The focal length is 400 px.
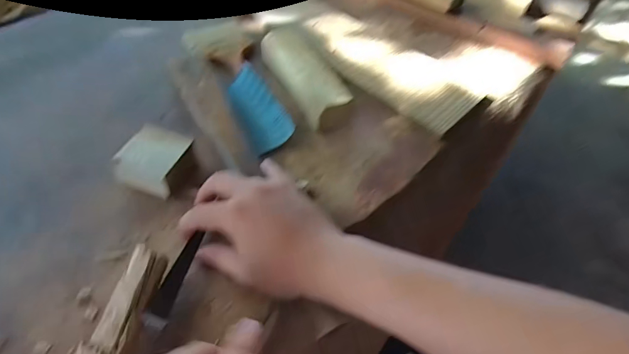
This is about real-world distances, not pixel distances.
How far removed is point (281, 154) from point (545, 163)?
1299mm

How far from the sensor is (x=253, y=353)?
233mm

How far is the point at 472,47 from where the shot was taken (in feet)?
2.120

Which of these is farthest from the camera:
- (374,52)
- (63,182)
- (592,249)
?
(592,249)

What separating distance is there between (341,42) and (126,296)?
46.2 centimetres

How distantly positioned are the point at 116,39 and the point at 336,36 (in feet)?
1.079

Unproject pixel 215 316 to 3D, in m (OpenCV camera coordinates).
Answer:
(-0.084, 0.118, 0.338)

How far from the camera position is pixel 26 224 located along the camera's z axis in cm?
37.7

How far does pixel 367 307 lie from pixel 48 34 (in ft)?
1.923

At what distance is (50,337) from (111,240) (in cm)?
9.3

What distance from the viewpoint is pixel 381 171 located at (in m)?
0.464

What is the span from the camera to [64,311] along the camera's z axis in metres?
0.328

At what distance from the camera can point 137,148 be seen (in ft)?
1.351

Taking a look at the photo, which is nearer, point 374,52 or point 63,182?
point 63,182

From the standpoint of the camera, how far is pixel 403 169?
1.532ft

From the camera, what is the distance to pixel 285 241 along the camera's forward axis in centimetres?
30.0

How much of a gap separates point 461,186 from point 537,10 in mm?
458

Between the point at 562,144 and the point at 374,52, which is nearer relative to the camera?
the point at 374,52

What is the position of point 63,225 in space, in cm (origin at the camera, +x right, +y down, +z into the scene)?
(-24.2, 4.7, 38.3)

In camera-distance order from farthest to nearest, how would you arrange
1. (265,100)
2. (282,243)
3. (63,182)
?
(265,100), (63,182), (282,243)

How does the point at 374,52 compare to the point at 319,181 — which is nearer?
the point at 319,181

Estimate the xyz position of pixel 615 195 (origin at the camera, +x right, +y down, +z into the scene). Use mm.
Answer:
(1011, 62, 1332)

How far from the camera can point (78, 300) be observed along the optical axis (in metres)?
0.335
